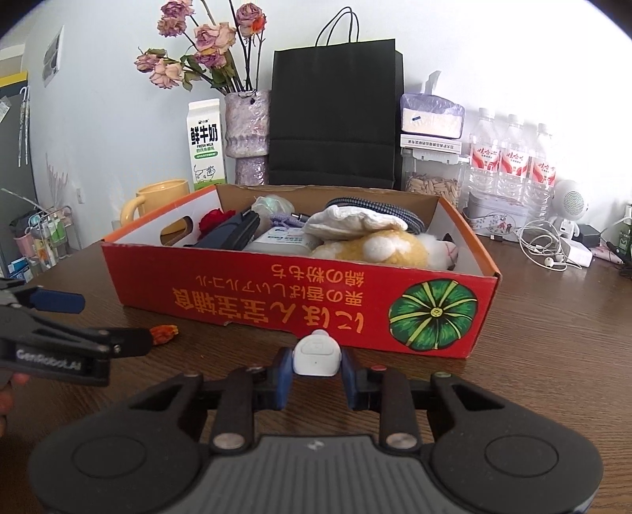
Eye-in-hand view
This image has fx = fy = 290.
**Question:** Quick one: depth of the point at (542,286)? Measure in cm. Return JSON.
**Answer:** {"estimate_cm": 28.5}

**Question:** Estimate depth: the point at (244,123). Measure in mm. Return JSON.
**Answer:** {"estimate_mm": 526}

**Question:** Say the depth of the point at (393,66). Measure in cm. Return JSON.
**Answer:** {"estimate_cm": 37.1}

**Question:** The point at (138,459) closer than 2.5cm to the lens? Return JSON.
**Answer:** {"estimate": false}

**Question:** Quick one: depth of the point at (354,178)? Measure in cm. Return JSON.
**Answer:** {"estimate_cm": 50.3}

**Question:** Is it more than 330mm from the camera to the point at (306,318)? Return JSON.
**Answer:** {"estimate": false}

